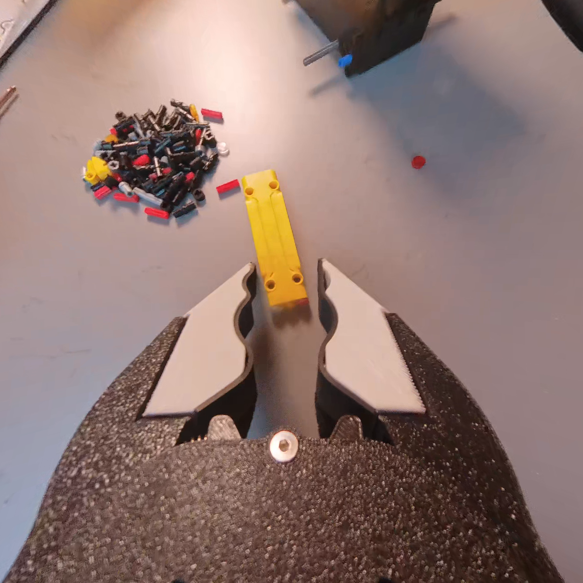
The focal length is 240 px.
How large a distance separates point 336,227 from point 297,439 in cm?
13.1

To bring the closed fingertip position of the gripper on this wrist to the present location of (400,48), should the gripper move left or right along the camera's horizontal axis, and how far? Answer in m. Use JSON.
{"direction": "right", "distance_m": 0.081}

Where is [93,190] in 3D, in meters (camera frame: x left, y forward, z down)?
(0.136, 0.169, -0.070)

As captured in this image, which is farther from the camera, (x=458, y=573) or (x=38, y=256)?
(x=38, y=256)

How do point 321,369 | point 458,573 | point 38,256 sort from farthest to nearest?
point 38,256, point 321,369, point 458,573

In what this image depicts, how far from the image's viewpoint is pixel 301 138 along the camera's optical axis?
0.174m

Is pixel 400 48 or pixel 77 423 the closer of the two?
pixel 77 423

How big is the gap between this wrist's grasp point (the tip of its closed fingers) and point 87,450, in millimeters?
119

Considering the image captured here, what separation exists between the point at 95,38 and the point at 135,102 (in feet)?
0.256

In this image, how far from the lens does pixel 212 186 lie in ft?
0.556

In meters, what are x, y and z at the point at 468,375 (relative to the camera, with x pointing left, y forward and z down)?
(-0.099, 0.137, 0.047)

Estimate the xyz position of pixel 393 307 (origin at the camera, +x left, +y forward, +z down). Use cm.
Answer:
(-6.1, 14.7, 1.0)

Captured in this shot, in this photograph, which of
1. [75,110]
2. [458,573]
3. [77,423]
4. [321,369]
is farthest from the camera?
[75,110]

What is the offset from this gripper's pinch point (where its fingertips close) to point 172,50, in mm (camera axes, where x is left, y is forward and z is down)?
(96, 43, -178)

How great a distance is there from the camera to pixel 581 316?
140mm

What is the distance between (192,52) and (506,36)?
0.238m

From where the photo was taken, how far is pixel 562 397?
13.2 cm

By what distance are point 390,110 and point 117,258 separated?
0.215 meters

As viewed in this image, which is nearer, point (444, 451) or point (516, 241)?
point (444, 451)

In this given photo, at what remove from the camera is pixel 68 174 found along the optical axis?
17.7cm

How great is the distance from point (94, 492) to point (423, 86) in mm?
264

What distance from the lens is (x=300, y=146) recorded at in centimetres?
17.3

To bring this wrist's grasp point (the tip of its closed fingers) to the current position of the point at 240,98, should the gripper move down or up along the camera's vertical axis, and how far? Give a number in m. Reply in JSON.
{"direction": "up", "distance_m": 0.130}

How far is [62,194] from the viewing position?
0.570ft

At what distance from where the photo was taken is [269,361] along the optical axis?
14.4cm

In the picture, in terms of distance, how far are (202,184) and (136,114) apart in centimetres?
7.8

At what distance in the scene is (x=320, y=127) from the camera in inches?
6.89
